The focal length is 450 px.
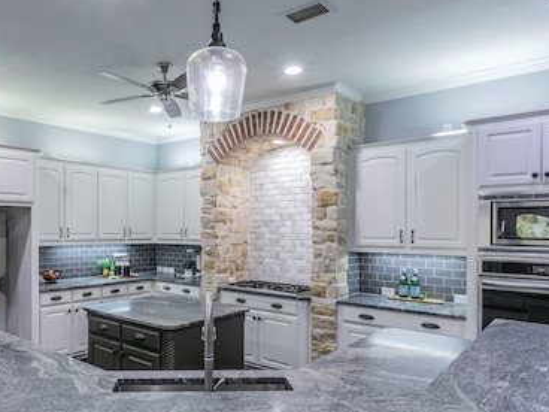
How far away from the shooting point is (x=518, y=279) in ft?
11.7

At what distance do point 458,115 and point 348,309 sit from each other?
6.57 ft

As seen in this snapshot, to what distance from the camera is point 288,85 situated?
4360 millimetres

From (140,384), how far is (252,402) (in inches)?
21.4

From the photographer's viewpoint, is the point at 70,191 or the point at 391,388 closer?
the point at 391,388

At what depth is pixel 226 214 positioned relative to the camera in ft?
17.0

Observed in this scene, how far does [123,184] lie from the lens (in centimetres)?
576

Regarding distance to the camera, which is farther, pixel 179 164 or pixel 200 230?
pixel 179 164

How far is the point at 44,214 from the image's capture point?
4805 millimetres

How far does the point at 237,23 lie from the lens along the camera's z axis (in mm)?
2992

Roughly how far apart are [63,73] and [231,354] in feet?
9.20

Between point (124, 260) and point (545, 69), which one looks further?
point (124, 260)

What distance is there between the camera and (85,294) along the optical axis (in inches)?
197

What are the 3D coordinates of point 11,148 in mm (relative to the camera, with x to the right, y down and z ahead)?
(-2671, -588, 4222)

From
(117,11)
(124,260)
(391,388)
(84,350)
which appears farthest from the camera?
(124,260)

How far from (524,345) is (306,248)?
2.95 metres

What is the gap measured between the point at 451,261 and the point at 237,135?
2.41 meters

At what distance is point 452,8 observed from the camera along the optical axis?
3.02m

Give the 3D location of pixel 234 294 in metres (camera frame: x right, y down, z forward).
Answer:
(-0.45, 0.98, 4.94)

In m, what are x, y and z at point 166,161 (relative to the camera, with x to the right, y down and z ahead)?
(-1.64, -0.66, 6.62)

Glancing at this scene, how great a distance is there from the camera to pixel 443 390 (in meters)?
1.59

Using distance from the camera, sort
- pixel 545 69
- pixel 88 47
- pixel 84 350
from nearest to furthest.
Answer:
1. pixel 88 47
2. pixel 545 69
3. pixel 84 350

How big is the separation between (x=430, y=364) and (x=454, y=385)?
1.94ft
